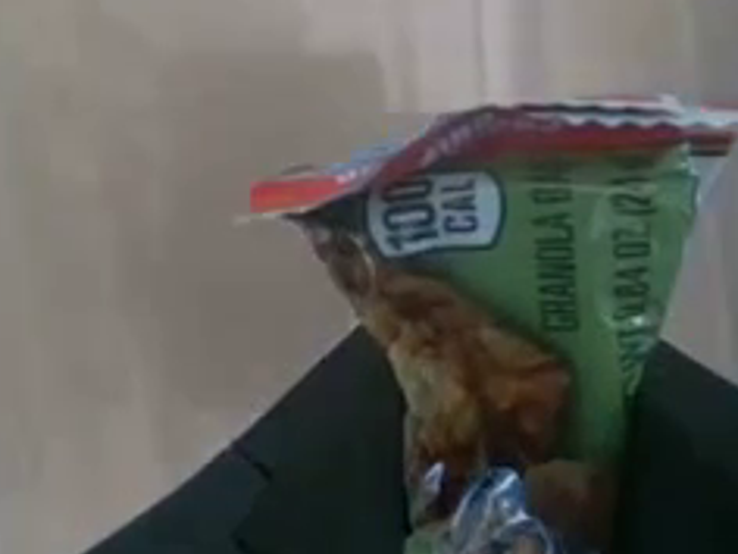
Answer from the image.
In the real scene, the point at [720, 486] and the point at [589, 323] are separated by 16 mm, point to point.
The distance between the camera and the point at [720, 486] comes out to 75 mm.
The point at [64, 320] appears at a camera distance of 147 mm.
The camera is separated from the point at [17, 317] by 147 mm.
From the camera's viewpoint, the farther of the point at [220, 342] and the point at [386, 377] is the point at [220, 342].
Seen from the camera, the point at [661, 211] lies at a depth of 80 mm.
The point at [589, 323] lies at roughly 83 mm from the camera.
